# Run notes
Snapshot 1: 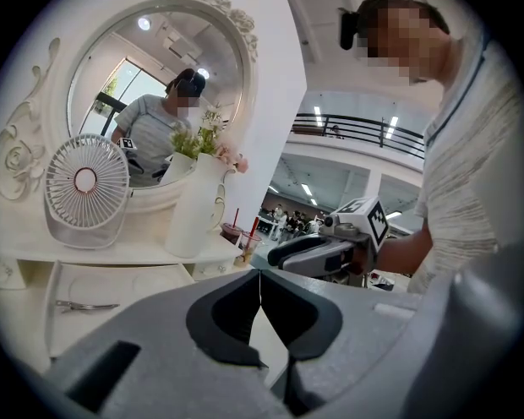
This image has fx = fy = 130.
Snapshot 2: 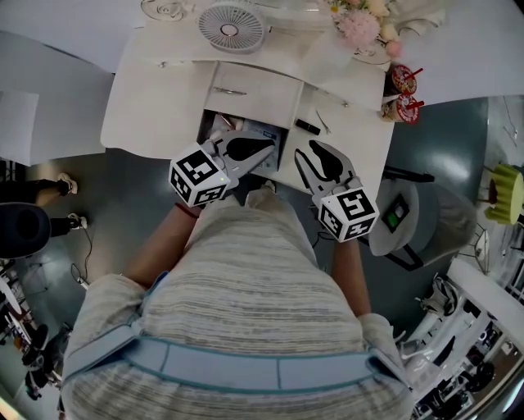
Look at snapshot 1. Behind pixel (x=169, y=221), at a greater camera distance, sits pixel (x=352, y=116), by 1944 mm.
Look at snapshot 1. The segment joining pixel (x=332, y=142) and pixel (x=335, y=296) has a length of 2907 mm.
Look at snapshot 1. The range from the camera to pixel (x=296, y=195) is 5172 mm.
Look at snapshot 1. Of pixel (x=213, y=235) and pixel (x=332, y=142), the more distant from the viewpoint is pixel (x=332, y=142).
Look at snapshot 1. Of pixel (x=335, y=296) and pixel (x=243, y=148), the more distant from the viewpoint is pixel (x=243, y=148).
